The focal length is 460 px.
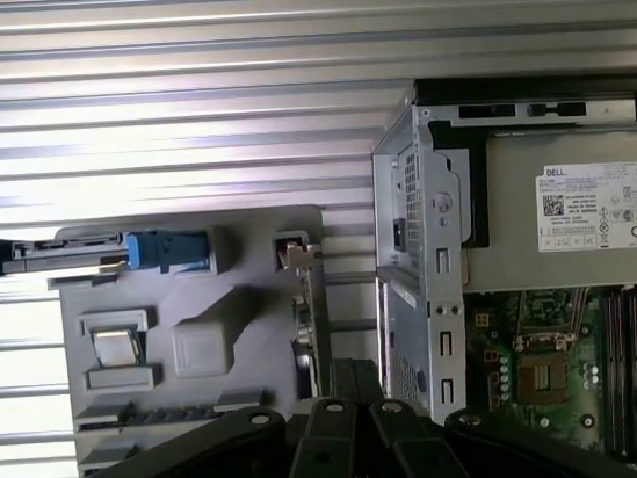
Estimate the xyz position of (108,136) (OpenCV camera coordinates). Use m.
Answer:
(-0.173, -0.085, 0.376)

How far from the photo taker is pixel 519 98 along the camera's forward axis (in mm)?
211

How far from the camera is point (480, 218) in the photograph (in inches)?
8.27

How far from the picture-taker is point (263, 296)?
373 mm

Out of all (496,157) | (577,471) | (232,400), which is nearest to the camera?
(577,471)

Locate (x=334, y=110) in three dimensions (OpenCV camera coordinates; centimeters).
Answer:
(1.3, -10.5, 37.4)

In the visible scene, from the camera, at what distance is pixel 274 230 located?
0.37 m

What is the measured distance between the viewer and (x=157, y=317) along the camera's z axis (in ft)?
1.22

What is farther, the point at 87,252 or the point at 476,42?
the point at 476,42

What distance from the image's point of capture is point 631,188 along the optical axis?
22.3 cm

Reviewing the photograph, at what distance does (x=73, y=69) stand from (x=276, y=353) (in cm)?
28.7

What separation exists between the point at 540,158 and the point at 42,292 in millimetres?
381

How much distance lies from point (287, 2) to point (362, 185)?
0.16 metres

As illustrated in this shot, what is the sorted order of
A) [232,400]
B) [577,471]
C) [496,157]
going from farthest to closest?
[232,400] > [496,157] > [577,471]

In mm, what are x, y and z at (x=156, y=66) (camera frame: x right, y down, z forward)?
(-134, -142, 374)

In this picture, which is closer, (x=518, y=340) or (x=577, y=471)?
(x=577, y=471)

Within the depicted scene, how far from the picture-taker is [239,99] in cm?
37.5

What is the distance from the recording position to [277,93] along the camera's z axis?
374 mm

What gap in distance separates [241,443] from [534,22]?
0.40 m

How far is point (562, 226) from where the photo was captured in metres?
0.22

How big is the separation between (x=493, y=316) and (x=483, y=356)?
1.32 inches

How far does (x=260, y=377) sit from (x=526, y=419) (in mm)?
219

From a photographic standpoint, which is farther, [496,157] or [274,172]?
[274,172]
